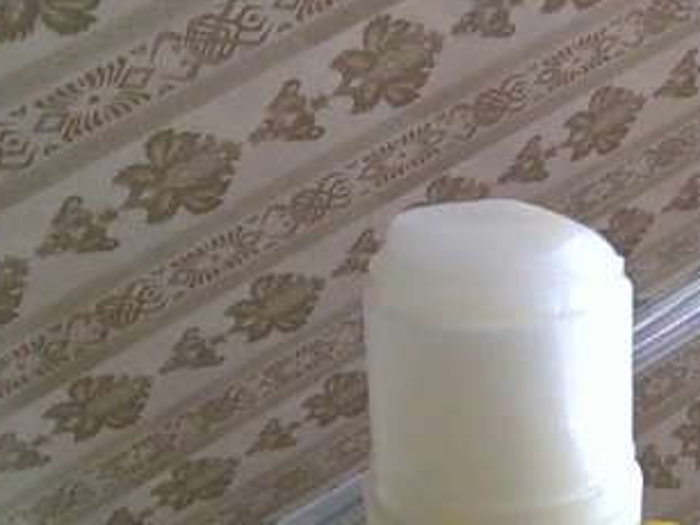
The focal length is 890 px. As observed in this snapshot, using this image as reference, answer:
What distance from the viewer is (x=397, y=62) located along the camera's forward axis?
53.3 cm

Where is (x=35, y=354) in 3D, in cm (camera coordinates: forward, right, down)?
(58.3, -19.1, 5.7)

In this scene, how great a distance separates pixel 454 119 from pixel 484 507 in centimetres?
52.8

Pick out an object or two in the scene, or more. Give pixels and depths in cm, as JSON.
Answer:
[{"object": "glue stick", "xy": [502, 412], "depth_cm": 7.0}]

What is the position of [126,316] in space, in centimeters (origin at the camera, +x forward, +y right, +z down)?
(59.1, -13.9, 3.4)

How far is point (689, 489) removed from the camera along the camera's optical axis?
76.2 cm

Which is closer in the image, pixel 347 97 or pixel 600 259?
pixel 600 259

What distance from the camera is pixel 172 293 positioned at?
1.947 ft

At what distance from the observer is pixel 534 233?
73mm

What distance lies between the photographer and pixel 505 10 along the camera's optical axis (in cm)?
53.5

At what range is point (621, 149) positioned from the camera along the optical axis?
0.668m

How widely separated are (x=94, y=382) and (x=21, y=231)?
140mm

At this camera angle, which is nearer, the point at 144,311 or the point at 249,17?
the point at 249,17

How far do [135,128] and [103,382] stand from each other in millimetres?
201

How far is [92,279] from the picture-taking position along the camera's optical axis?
56.1 centimetres

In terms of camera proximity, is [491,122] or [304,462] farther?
[304,462]

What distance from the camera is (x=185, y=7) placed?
46.3cm

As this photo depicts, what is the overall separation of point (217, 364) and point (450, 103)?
0.250m
